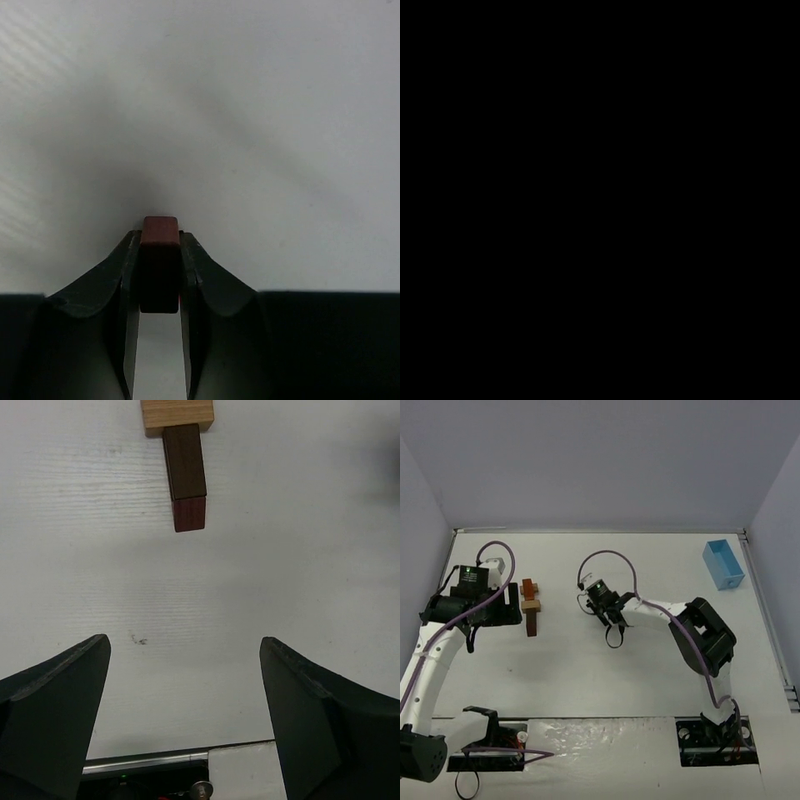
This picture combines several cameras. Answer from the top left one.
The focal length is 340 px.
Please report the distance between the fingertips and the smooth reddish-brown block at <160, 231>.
Measured at the fingertips, my distance to the smooth reddish-brown block at <160, 231> is 0.6 inches.
